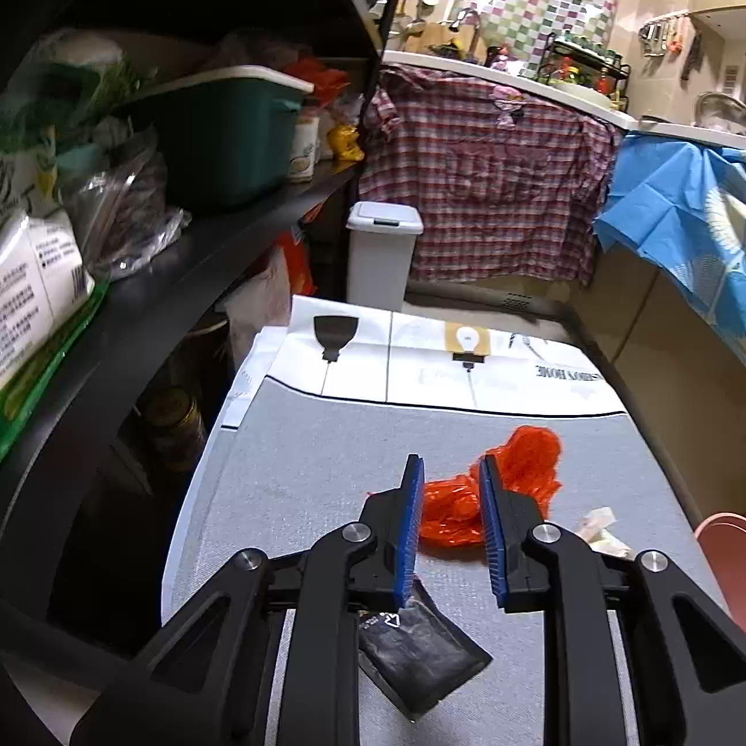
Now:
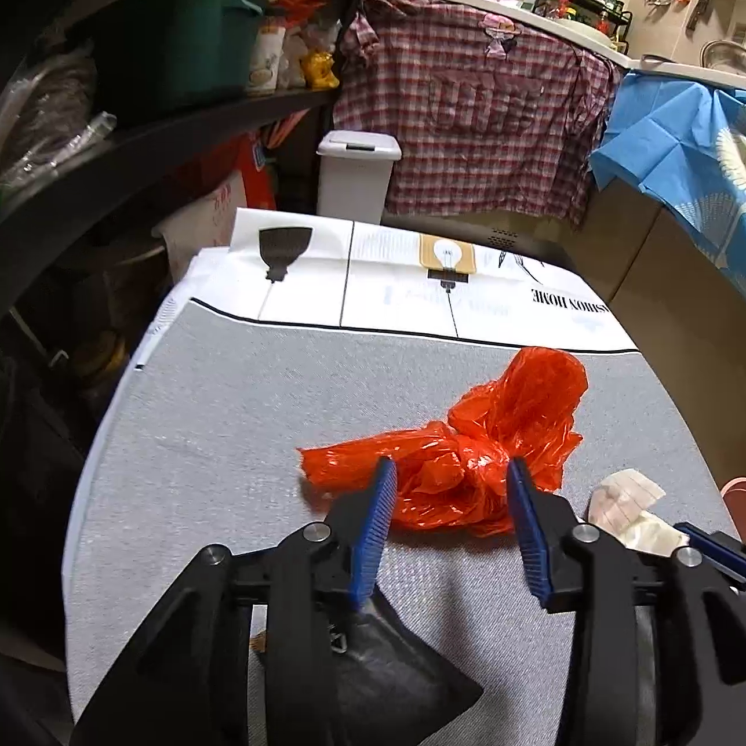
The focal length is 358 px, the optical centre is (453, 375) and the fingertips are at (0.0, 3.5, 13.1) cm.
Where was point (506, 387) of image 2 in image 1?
[508, 452]
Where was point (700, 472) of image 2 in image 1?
[671, 510]
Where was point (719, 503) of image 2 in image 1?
[689, 535]
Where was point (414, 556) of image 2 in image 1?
[445, 565]
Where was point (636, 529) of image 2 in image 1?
[596, 546]
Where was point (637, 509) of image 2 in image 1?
[596, 530]
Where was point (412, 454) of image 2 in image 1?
[446, 496]
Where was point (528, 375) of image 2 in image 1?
[522, 444]
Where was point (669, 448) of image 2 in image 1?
[644, 491]
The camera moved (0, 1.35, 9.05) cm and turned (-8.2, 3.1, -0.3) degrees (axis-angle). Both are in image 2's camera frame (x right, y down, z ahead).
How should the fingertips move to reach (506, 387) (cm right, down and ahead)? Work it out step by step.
Match in image 1: (508, 452)
Lens distortion: too large to triangulate
Estimated depth ~ 16.4 cm
Right of the camera = (x - centre x) * depth / focal length = (506 - 453) * 16.4 / 358 = 2.4 cm
Down from the camera = (y - centre y) * depth / focal length = (387 - 375) * 16.4 / 358 = 0.5 cm
Offset = (right, down, depth) - fingertips = (2.4, 0.5, 16.4) - (0.0, 3.5, 13.1) = (2.4, -3.0, 3.3) cm
Between the fingers? no
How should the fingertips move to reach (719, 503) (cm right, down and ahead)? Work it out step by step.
Match in image 1: (689, 535)
Lens distortion: too large to triangulate
Estimated depth ~ 22.6 cm
Right of the camera ~ 22.6 cm
Down from the camera ~ 10.8 cm
Offset = (right, down, depth) - fingertips = (22.6, 10.8, 22.6) - (0.0, 3.5, 13.1) = (22.6, 7.3, 9.5) cm
Between the fingers? no
